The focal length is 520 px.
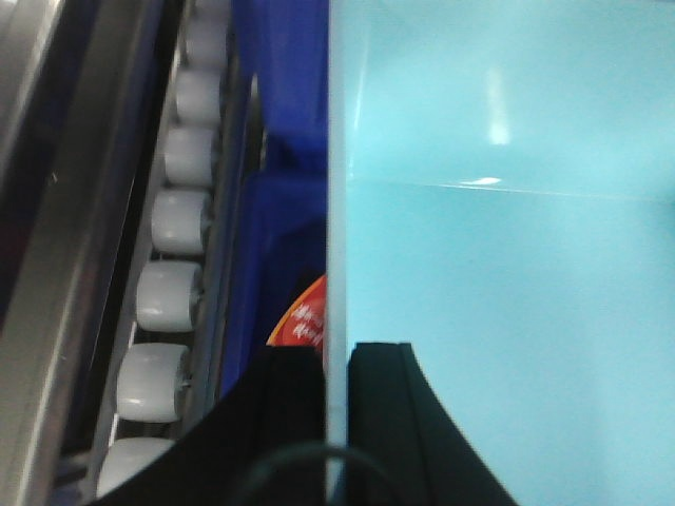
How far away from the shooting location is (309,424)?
8.3 cm

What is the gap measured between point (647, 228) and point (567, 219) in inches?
1.51

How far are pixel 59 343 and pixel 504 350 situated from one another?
0.721 ft

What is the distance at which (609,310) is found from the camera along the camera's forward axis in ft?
0.737

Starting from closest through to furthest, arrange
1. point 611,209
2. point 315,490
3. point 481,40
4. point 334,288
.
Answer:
1. point 315,490
2. point 334,288
3. point 481,40
4. point 611,209

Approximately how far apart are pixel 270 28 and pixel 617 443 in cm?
26.4

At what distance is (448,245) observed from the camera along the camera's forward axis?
23.0 centimetres

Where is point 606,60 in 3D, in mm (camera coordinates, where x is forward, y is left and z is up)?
(210, -113, 68)

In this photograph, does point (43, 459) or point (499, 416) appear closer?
point (499, 416)

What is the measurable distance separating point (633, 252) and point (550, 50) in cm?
10.1

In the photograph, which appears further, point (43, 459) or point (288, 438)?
point (43, 459)

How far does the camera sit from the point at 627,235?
0.242 meters

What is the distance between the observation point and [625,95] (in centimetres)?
21.7

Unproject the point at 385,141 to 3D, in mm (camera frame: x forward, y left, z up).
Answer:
(227, -27, 39)

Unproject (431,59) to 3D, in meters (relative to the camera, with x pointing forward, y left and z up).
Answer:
(0.206, -0.042, 0.067)

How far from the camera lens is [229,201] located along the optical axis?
27.5 centimetres

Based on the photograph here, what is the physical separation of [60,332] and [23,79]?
13.2cm

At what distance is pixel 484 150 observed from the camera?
0.227 m

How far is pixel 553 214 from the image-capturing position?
0.793 ft

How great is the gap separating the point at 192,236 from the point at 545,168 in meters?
0.166

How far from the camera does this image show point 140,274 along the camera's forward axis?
0.245 metres

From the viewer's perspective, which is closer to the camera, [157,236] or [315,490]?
[315,490]

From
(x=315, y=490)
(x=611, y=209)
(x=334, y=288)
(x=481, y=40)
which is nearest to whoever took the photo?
(x=315, y=490)
